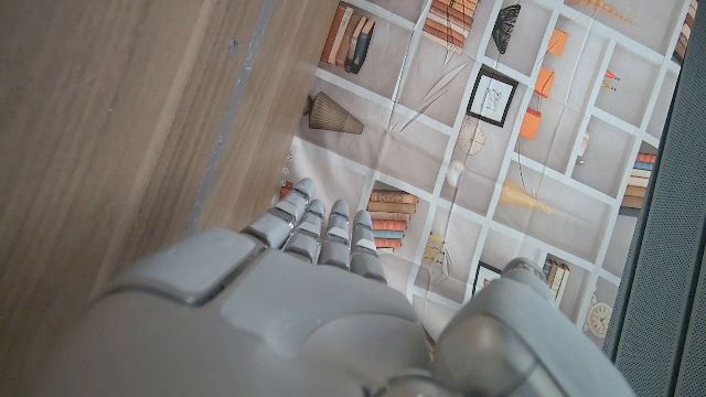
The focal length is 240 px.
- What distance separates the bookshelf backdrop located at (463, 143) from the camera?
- 567 millimetres
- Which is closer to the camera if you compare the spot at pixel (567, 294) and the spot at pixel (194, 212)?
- the spot at pixel (194, 212)
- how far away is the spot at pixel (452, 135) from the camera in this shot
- 564 millimetres
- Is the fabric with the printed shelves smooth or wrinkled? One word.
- Wrinkled
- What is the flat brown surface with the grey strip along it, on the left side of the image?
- It looks like a wood-grain panel or tabletop with a grey strip of tape or edging.
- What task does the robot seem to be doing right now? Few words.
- Unclear, hand is empty, maybe idle or reaching
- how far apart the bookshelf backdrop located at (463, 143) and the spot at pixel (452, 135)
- 32 millimetres
